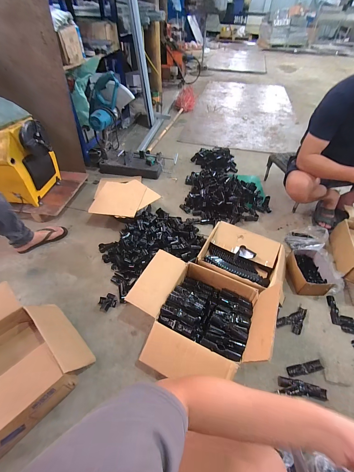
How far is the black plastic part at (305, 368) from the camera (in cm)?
77.5
